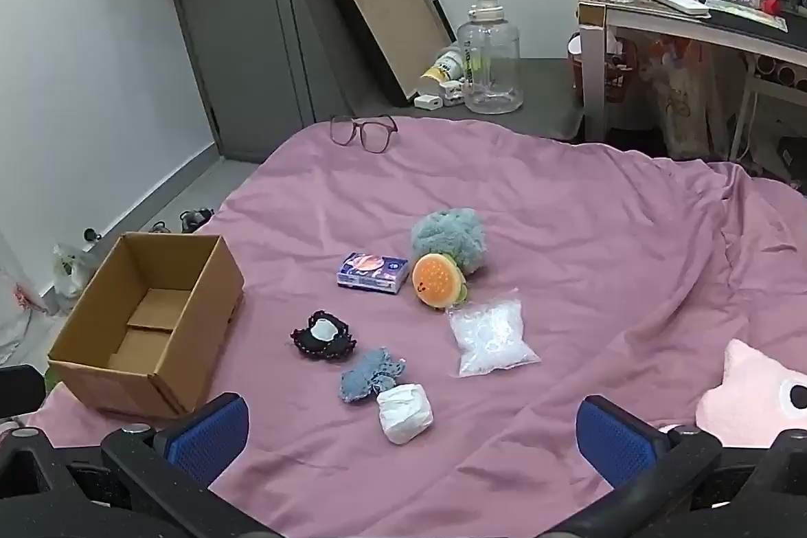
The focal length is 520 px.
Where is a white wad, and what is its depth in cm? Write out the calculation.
Location: (404, 413)
Endpoints: (379, 422), (430, 405)
Span in the image = sqrt((430 - 379)^2 + (422 - 405)^2) = 54 px
Actual span ≈ 4.5 cm
Distance = focal length * actual span / span in the image = 520 * 4.5 / 54 = 43.3 cm
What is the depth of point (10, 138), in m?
1.10
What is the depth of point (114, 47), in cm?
134.1
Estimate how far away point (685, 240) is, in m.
0.57
